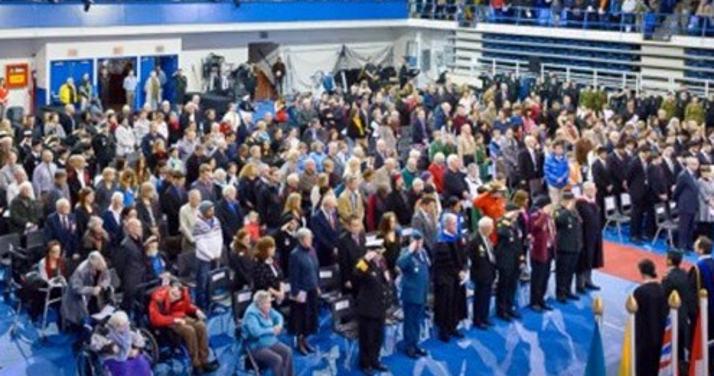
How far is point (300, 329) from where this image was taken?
39.1ft

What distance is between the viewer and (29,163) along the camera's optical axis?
54.9 feet

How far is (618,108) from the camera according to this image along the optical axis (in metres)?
26.9

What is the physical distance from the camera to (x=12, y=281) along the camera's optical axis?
1313 centimetres

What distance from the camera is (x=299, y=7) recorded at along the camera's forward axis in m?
33.8

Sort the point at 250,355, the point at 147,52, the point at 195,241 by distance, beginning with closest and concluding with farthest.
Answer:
the point at 250,355
the point at 195,241
the point at 147,52

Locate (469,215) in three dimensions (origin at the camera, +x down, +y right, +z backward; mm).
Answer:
(425, 1743, -15857)

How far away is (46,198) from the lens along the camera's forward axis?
46.5ft

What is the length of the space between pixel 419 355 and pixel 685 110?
16.4 meters

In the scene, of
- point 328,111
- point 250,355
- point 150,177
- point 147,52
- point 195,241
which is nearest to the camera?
point 250,355

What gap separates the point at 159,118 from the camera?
811 inches

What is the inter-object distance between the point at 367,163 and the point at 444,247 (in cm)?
450

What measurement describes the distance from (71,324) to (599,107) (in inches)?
755

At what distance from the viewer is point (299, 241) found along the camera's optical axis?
38.0 feet

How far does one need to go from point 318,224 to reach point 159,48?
19.1 metres

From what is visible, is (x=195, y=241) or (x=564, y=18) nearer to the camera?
(x=195, y=241)

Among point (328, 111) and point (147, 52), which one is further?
point (147, 52)

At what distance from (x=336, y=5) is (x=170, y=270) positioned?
23257 millimetres

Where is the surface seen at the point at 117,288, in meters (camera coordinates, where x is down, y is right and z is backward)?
(1.18, -2.79, -11.68)

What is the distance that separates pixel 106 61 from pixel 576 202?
19736 millimetres

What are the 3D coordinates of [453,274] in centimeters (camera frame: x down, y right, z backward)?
(105, 117, -1243)

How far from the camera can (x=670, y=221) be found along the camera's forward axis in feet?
56.5
